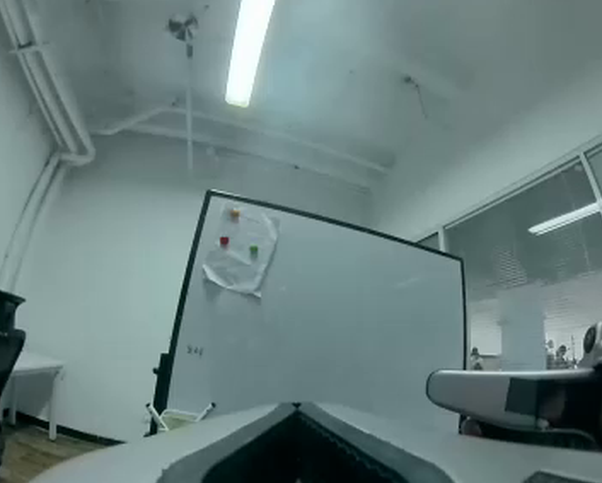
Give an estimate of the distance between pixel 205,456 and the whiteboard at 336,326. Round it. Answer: 0.8 m
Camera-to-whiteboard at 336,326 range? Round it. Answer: 0.8 m
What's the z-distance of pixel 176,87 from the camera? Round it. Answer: 2.4 m
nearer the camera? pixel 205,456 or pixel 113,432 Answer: Pixel 205,456
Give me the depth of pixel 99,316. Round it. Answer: 2.0 m
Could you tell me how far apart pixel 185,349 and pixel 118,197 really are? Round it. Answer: 2.5 m
